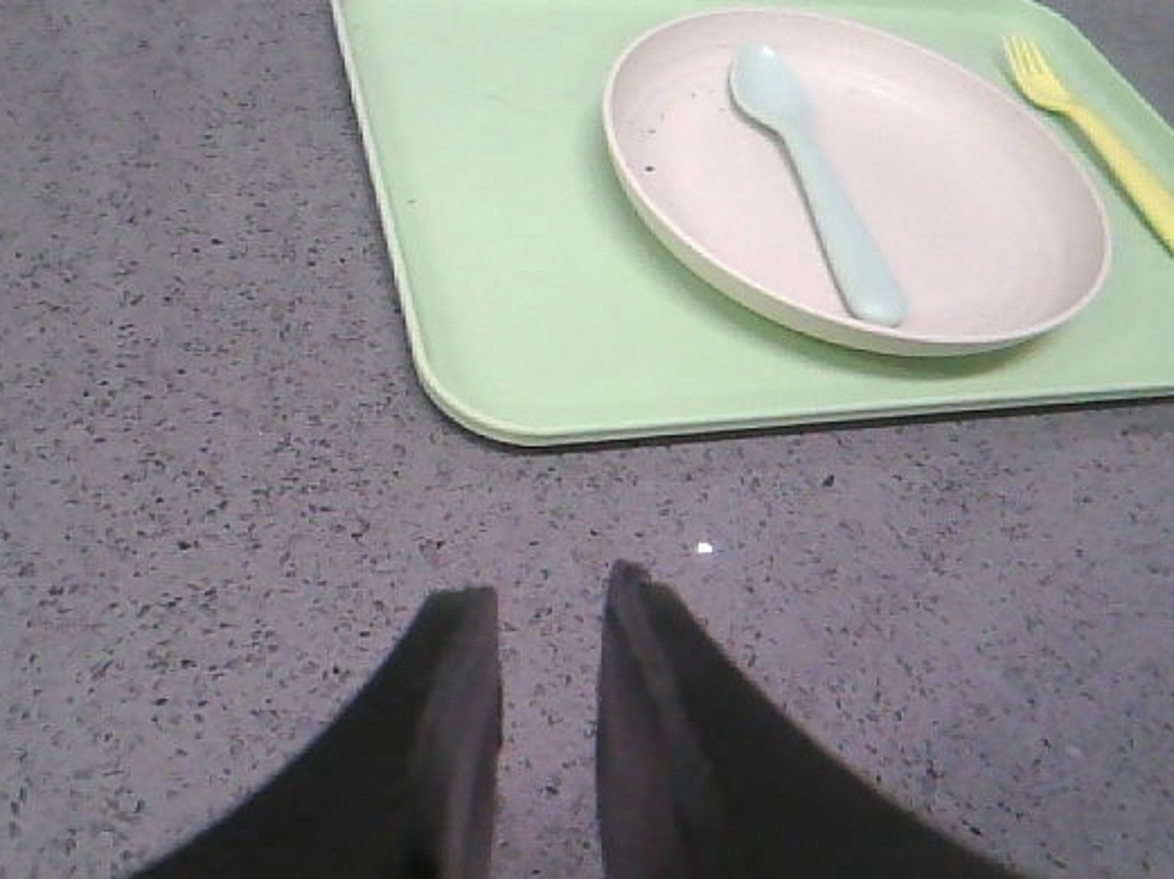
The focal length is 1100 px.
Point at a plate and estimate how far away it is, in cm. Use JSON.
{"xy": [954, 181], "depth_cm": 45.7}
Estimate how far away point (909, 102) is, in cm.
47.5
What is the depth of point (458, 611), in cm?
10.9
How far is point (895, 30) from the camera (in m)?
0.54
